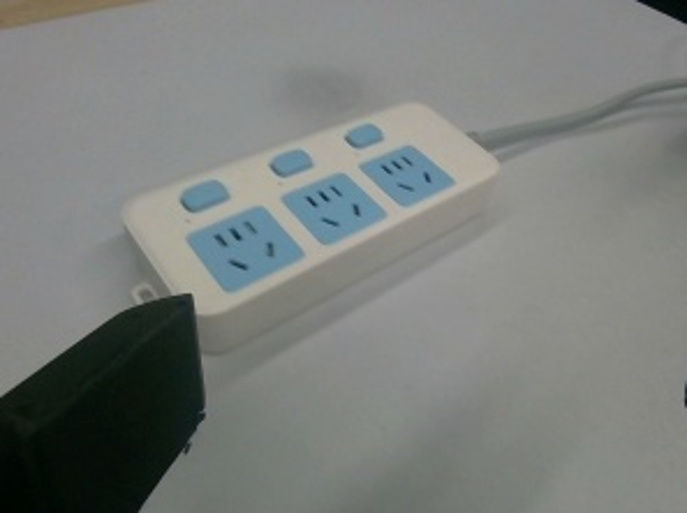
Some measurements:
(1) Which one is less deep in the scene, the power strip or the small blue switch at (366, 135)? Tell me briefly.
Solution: The power strip sits closer.
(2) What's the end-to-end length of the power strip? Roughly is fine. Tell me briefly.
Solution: 18 centimetres, roughly.
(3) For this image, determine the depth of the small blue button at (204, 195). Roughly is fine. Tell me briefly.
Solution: It's about 21 centimetres away.
